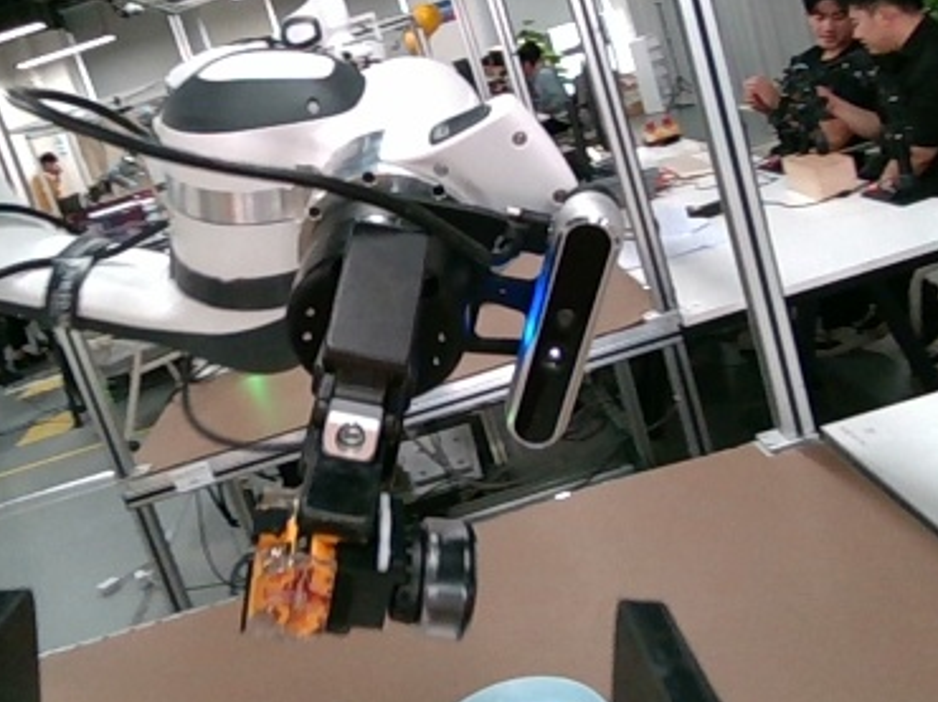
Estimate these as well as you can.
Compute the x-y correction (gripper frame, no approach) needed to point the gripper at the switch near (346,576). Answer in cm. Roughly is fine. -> It's 1 cm left and 11 cm down.
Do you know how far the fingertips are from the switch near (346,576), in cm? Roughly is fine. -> Around 28 cm to the switch near (346,576).
